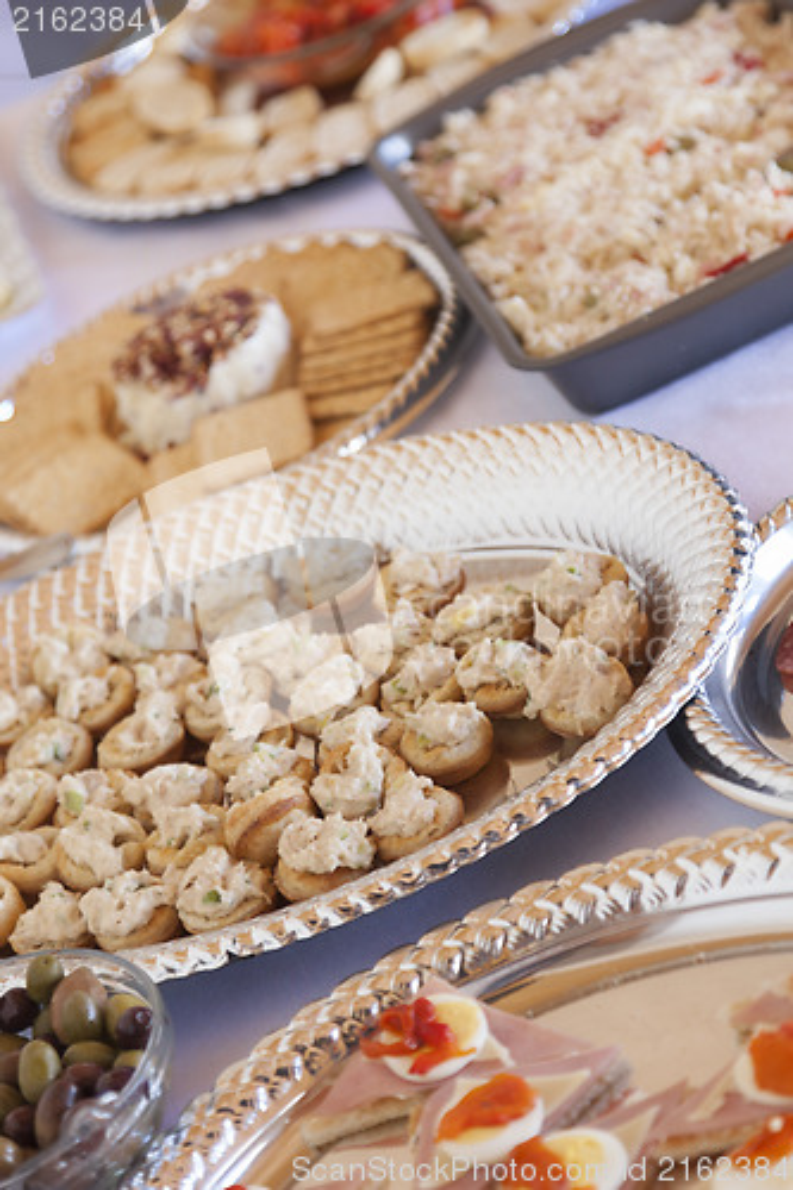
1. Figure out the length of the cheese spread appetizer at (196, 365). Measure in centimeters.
10.0
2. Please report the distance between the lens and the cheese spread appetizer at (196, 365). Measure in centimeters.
103.7
